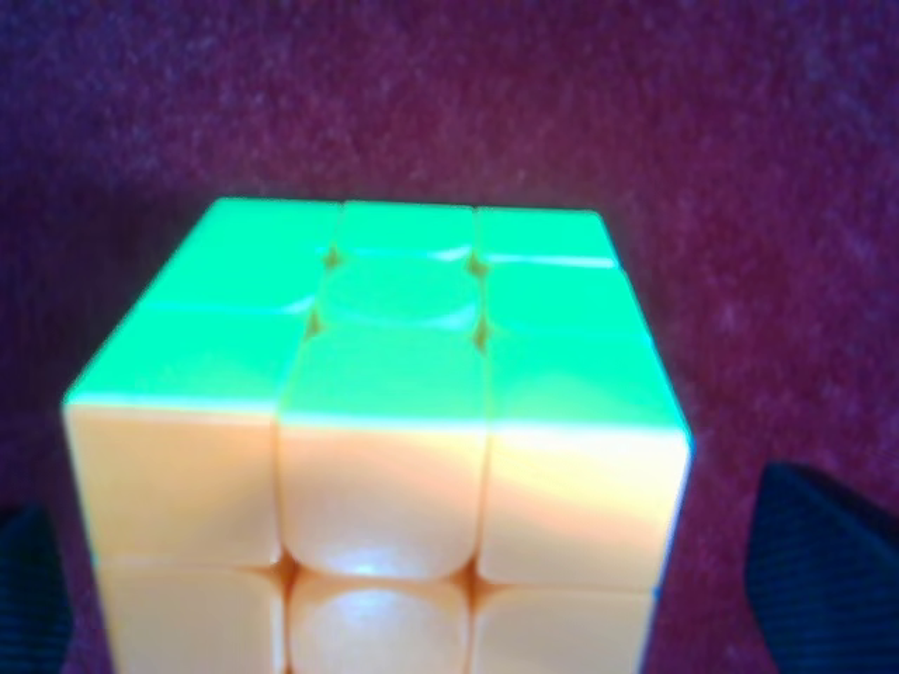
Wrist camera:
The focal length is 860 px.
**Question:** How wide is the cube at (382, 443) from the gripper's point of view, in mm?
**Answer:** 19 millimeters.

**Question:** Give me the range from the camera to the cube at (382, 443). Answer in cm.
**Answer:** 7.9 centimeters.

